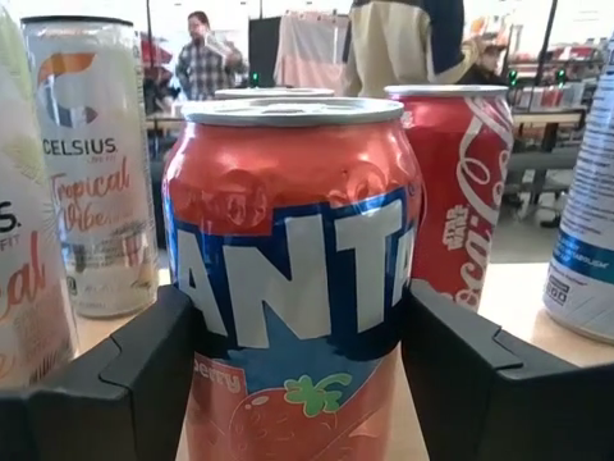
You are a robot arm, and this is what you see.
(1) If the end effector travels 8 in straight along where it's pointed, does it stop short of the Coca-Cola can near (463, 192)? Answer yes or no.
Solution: no
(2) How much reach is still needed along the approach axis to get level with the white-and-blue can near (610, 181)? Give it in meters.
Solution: About 0.091 m, forward only.
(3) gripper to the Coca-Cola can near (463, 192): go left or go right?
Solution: Right, as far as I can tell.
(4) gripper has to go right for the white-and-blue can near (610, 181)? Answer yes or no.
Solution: yes
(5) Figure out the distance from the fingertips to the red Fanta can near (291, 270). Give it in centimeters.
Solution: Around 2.9 cm, I'd say.
